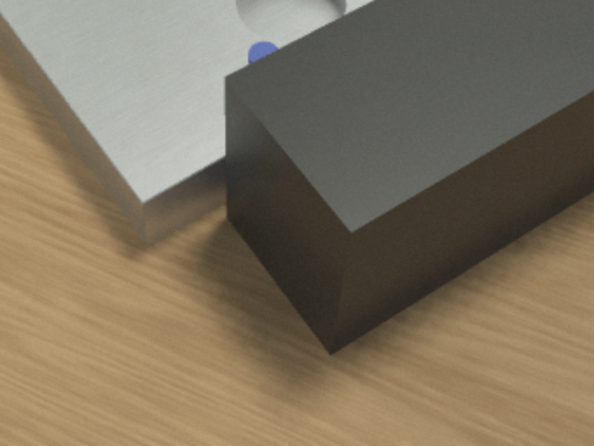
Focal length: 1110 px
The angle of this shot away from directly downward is 31°.
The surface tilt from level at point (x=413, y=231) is 90°.
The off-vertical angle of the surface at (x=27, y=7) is 90°.
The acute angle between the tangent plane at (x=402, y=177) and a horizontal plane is 0°.
